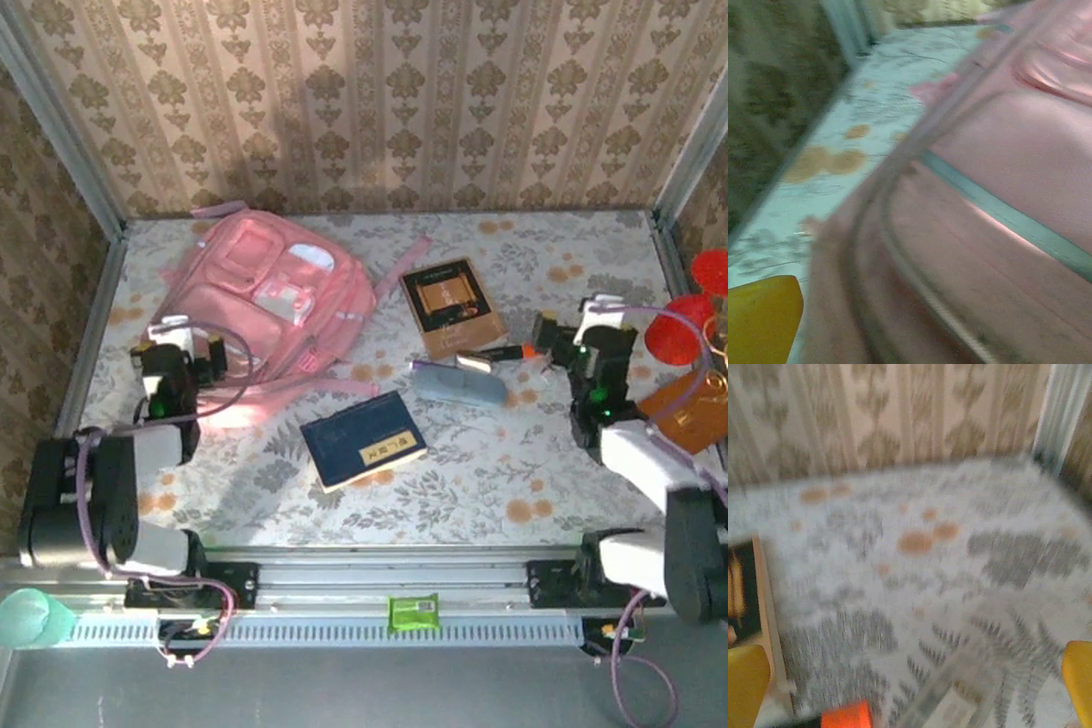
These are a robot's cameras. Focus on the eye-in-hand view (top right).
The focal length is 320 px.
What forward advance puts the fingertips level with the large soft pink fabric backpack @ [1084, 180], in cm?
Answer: Around 7.4 cm.
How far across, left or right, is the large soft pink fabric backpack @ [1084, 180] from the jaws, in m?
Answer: Right 0.063 m.
